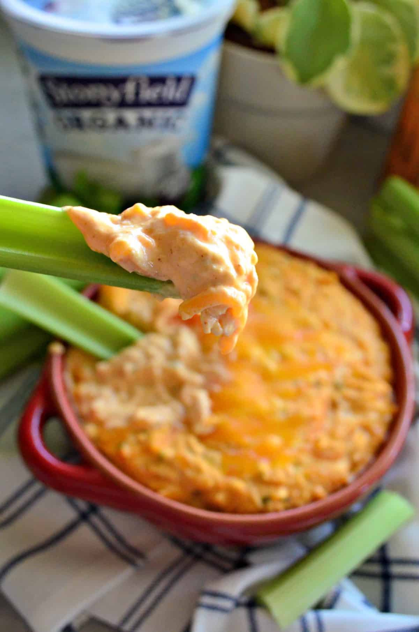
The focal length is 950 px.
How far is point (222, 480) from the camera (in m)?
0.443
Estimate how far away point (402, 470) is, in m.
0.492
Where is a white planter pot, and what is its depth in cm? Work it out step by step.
Location: (274, 114)
Edge pixels: (222, 63), (323, 160)
Span in the image = √((323 − 222)² + (160 − 63)²) = 140 px
True span ≈ 9.2 cm
Distance = focal length × true span ÷ span in the image = 950 × 9.2 ÷ 140 = 62.4 cm
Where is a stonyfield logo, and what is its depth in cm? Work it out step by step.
Location: (116, 91)
Edge pixels: (43, 91), (191, 91)
Span in the image = 191 − 43 = 148 px
True span ≈ 8.1 cm
Distance = focal length × true span ÷ span in the image = 950 × 8.1 ÷ 148 = 52.0 cm
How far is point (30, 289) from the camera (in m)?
0.462
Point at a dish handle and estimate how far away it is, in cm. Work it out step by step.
Location: (59, 468)
Edge pixels: (23, 414), (123, 509)
Span in the image = √((123 − 23)² + (509 − 414)²) = 138 px
True span ≈ 6.5 cm
Distance = focal length × true span ÷ span in the image = 950 × 6.5 ÷ 138 = 44.7 cm
